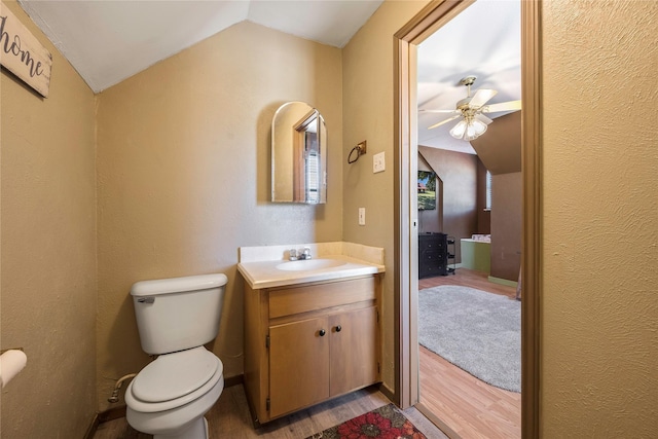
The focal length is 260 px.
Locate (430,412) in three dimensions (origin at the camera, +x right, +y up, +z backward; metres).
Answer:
(0.56, -1.07, -1.41)

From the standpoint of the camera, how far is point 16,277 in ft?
2.60

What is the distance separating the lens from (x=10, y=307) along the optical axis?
0.76m

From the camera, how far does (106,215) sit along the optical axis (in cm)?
141

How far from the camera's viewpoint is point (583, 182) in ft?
2.44

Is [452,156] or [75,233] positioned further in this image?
[452,156]

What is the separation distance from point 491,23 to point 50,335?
117 inches

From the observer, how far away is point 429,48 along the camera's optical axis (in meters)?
2.06

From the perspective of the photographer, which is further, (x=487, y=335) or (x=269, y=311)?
(x=487, y=335)

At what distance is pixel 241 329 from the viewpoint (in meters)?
1.73

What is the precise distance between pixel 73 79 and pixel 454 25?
2.28 m

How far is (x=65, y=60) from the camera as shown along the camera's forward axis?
1.07 meters

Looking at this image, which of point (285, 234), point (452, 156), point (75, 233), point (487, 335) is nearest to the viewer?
point (75, 233)

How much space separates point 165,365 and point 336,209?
4.62 ft

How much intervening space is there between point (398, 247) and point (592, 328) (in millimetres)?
823

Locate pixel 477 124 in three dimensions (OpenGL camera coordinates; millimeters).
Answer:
(1570, 999, -2697)

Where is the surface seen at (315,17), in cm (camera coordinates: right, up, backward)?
(-9, 135, -171)

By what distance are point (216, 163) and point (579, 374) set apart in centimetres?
191

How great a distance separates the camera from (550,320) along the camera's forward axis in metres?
0.83

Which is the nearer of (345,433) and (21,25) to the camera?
(21,25)

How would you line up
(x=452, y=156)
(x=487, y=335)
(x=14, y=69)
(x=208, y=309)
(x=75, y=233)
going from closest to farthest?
(x=14, y=69) < (x=75, y=233) < (x=208, y=309) < (x=487, y=335) < (x=452, y=156)

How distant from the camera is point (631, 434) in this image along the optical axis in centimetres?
67

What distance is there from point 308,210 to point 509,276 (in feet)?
12.1
